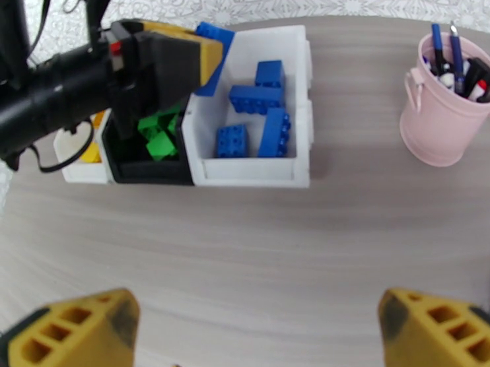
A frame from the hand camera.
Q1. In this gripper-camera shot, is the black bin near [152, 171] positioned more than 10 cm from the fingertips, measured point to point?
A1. yep

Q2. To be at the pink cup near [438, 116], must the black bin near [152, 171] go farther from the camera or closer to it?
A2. closer

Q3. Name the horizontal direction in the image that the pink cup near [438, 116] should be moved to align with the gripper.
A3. left

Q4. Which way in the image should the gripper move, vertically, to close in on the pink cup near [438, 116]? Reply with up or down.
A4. up

